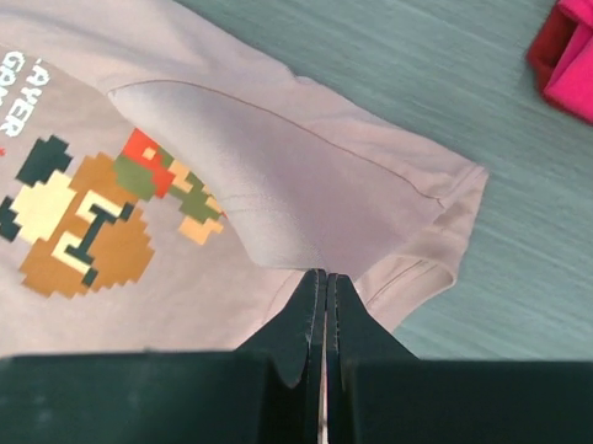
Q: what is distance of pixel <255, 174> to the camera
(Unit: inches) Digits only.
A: 12.5
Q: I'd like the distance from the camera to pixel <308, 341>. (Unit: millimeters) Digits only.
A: 88
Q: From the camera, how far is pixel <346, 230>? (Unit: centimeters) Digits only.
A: 33.3
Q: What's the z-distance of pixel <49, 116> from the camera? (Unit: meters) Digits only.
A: 0.358
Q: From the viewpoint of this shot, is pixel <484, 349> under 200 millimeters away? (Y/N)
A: N.
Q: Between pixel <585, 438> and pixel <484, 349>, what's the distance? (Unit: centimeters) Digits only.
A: 35.2
